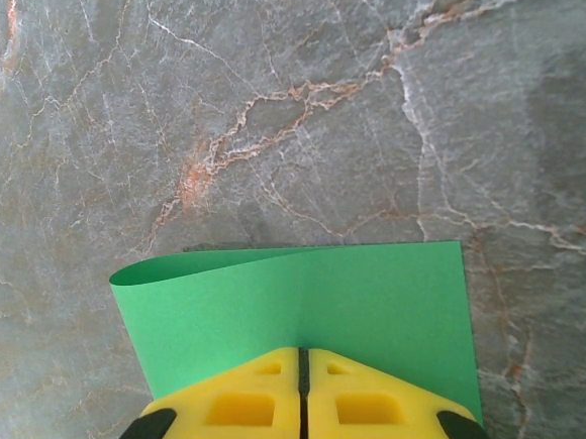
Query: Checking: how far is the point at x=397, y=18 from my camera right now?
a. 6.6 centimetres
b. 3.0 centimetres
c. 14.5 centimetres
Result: a.
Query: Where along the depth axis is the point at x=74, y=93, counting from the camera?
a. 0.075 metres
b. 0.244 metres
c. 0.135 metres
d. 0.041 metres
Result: c.
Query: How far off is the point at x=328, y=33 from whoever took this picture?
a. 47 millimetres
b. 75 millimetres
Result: b.
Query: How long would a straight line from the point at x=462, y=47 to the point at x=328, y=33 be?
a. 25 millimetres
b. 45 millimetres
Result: a.
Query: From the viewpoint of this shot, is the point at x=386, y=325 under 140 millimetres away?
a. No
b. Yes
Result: b.
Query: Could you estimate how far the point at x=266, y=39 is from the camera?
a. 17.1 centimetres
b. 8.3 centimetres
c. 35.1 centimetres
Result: b.
